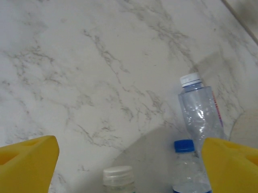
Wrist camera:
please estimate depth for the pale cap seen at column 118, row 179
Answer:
7.5 in
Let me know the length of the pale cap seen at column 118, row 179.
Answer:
1.5 in
